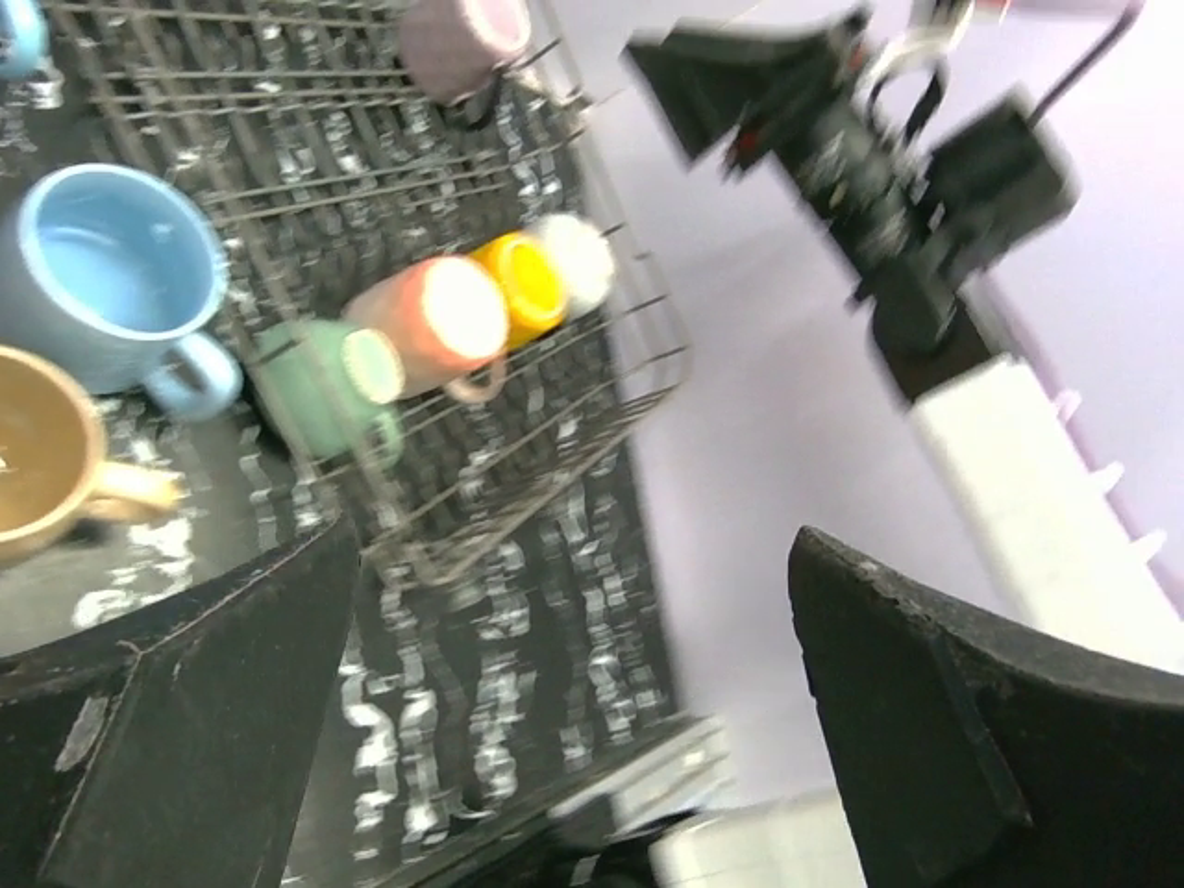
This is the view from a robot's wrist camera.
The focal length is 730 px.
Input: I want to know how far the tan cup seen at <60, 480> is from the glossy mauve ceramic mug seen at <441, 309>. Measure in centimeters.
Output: 24.2 cm
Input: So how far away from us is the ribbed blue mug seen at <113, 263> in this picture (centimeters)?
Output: 40.9 cm
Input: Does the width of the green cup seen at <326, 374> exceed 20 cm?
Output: no
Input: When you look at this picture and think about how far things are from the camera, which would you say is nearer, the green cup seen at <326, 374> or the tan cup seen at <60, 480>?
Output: the tan cup
